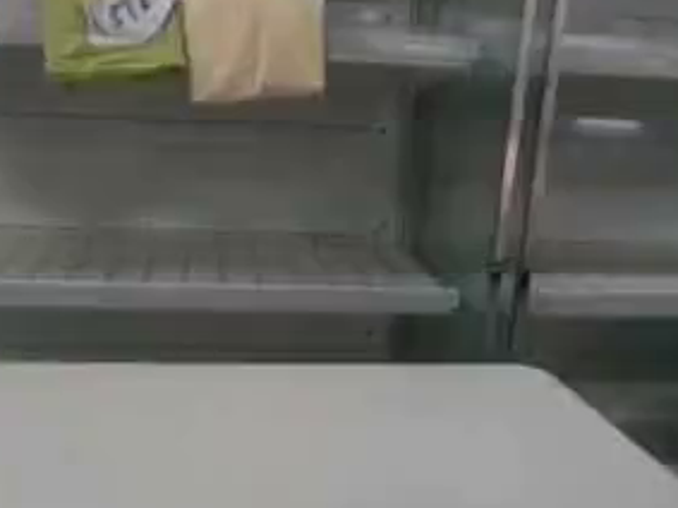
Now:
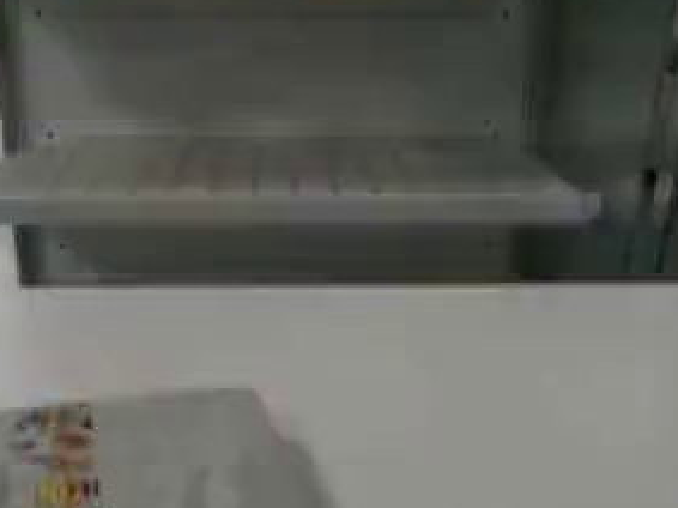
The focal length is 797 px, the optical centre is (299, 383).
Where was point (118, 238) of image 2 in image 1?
[21, 320]
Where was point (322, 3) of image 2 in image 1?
[211, 117]
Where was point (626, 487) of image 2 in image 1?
out of view
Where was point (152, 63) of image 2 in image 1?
[58, 160]
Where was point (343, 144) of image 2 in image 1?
[236, 239]
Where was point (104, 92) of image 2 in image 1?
[11, 184]
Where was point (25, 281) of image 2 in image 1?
out of view
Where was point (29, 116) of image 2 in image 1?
out of view
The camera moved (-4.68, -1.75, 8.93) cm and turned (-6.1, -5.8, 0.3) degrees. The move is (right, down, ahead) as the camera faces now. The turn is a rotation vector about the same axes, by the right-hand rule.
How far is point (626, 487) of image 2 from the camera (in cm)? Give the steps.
Match in image 1: out of view, so can't triangulate
Depth ≈ 35.6 cm
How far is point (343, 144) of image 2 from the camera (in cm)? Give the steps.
Match in image 1: (236, 239)
Lens distortion: small
With the camera's turn undone = (236, 239) rotated by (6.1, 5.8, -0.3) degrees = (315, 150)
Disparity in x = 315 − 343 = -28 px
Pixels from centre = 315 − 299 = 16 px
Depth = (focal length × move right − pixels from centre × move ahead) / disparity = (797 × (-4.68) − 16 × 8.93) / (-28) = (-3729.96 − 142.88) / (-28) = -3872.84 / (-28) = 138.3 cm
